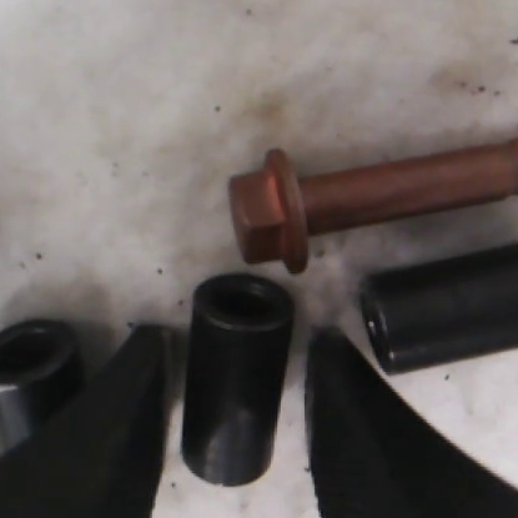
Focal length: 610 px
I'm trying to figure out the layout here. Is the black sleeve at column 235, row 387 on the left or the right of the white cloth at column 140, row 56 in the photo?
right

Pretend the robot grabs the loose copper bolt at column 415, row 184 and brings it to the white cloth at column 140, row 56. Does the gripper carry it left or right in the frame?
left

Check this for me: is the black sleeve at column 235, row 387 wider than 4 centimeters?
No

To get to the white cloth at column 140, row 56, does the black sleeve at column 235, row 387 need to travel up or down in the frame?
up

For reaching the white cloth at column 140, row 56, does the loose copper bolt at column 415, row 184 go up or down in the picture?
up

